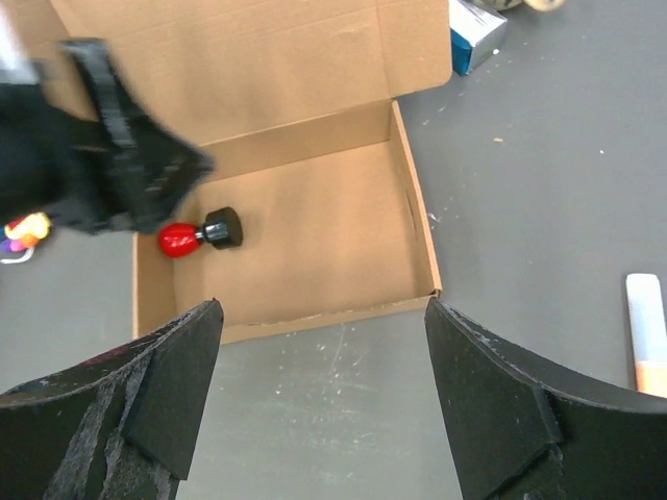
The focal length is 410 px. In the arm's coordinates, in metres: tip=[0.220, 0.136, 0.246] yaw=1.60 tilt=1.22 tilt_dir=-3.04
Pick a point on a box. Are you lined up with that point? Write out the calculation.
Box: at (281, 85)
Spot straight below the gripper: (376, 363)
Error right in the picture ≈ -0.068 m
Error up in the picture ≈ 0.230 m
Picture right, in the arm's axes = (cos(yaw), sin(yaw)) = (cos(1.60), sin(1.60)) = (-0.029, 1.000)
Picture up, in the arm's axes = (-sin(yaw), cos(yaw)) = (-1.000, -0.029)
Move = error right * picture right + error up * picture up = -0.068 * (-0.029, 1.000) + 0.230 * (-1.000, -0.029) = (-0.228, -0.075) m
Target = tip + move = (0.220, 0.136) + (-0.228, -0.075) = (-0.008, 0.061) m
Length of the move = sqrt((-0.228)^2 + (-0.075)^2) = 0.240 m
Lined up (within 0.02 m)? 0.240 >= 0.02, so no
